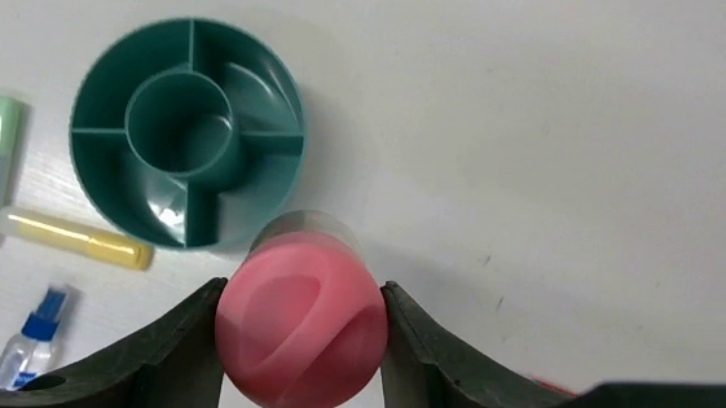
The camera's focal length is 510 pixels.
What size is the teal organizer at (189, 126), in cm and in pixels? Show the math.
Real size ≈ 14.7 cm
Opposite edges: (70, 134), (306, 134)
Size in pixels = 306 - 70 = 236 px
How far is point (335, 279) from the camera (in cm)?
12.3
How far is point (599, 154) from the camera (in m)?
0.429
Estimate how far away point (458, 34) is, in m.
0.427
